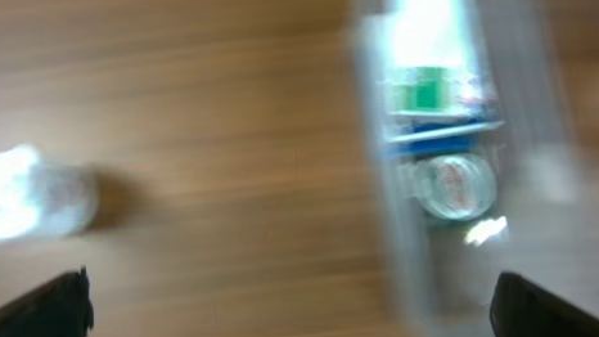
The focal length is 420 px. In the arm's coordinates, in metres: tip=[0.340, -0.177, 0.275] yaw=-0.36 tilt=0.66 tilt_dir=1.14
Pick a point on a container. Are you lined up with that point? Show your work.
Container: pixel (474, 158)
Where the gripper would land, going straight down: (274, 245)
Error right in the image ~ 0.180 m
Error up in the image ~ 0.080 m
Image right, in the arm's axes = (cos(yaw), sin(yaw)) = (cos(-0.36), sin(-0.36)) = (0.936, -0.352)
Image up, in the arm's axes = (-sin(yaw), cos(yaw)) = (0.352, 0.936)
Move = error right * image right + error up * image up = 0.180 * (0.936, -0.352) + 0.080 * (0.352, 0.936) = (0.197, 0.012) m
New position = tip + move = (0.340, -0.177) + (0.197, 0.012) = (0.537, -0.165) m
Distance to move = sqrt(0.197**2 + 0.012**2) = 0.197 m
Lined up (within 0.02 m)? 0.197 >= 0.02, so no
